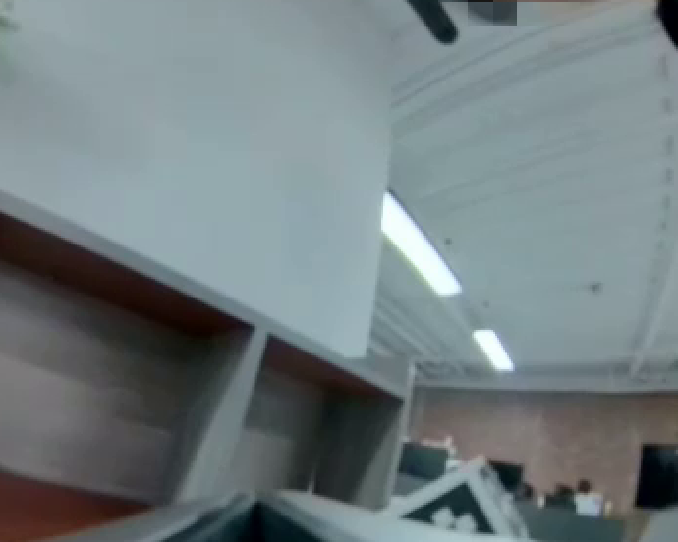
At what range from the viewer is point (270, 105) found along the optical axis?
0.525 metres

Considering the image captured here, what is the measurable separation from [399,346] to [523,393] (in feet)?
6.832

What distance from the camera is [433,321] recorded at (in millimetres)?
3746

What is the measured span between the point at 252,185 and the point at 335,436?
0.402 m

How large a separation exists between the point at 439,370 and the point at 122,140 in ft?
17.074

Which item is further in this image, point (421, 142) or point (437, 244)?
point (437, 244)

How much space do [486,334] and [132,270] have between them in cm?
341.6

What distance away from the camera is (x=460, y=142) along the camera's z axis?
5.735 ft

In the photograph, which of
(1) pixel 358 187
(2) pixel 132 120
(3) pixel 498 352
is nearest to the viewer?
(2) pixel 132 120

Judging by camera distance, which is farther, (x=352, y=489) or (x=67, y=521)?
(x=352, y=489)

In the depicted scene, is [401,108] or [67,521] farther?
[401,108]

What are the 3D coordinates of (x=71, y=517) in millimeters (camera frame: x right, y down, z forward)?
(-198, 184, 113)

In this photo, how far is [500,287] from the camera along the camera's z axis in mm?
2878

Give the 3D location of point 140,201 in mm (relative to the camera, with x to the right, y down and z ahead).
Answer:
(-223, -94, 301)

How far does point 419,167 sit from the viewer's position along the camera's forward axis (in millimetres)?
1965

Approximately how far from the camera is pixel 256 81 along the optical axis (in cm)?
51.7

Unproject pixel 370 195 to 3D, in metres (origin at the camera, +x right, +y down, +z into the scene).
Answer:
(0.073, -0.172, 0.709)

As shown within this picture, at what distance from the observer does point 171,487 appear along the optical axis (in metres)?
0.190

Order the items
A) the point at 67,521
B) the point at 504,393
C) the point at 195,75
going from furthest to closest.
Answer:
the point at 504,393
the point at 195,75
the point at 67,521

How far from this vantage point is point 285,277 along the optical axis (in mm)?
446

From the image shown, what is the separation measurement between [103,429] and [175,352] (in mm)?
112

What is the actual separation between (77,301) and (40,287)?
0.040 metres

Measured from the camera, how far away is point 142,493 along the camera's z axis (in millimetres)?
197
